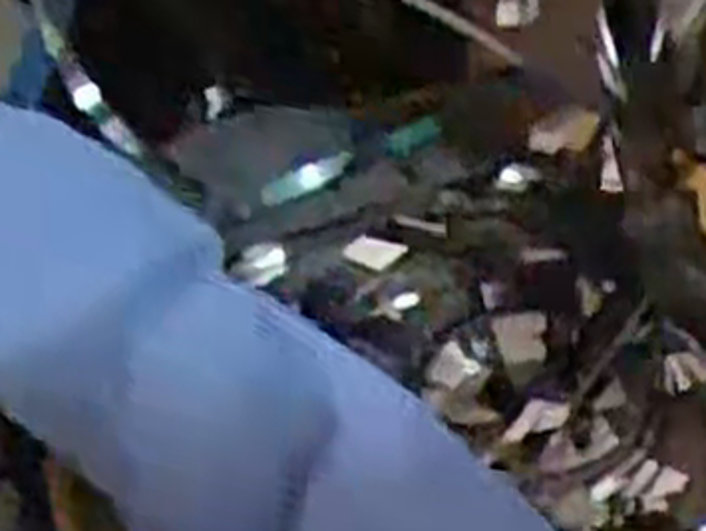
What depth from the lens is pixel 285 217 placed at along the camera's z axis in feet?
2.948

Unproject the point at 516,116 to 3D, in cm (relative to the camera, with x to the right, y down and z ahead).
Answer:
(11.0, -10.1, 105.0)

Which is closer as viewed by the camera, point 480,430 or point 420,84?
point 480,430

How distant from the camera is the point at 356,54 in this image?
1022mm

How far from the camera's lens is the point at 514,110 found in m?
1.046

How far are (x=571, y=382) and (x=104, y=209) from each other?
10.02 inches

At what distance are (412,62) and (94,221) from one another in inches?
11.58

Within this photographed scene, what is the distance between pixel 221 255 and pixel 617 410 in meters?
0.222

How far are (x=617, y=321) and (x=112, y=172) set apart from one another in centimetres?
27.5

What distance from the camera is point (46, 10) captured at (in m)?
0.997

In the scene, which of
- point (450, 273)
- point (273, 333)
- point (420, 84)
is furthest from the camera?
point (420, 84)

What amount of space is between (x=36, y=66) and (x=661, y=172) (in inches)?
14.98

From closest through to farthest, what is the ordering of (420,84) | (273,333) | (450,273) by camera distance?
1. (273,333)
2. (450,273)
3. (420,84)

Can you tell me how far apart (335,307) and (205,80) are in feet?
1.039

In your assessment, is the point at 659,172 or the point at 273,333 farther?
the point at 659,172

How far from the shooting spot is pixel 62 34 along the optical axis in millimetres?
1003

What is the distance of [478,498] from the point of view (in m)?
0.716

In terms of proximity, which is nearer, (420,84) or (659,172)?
(659,172)

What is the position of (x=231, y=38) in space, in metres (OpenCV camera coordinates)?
(-0.078, -0.147, 1.033)

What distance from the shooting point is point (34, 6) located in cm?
98.4

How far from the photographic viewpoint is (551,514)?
74.9 cm

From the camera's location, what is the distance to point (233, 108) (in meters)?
1.090

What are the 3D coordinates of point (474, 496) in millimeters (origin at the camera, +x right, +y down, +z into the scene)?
(56, 107, 717)
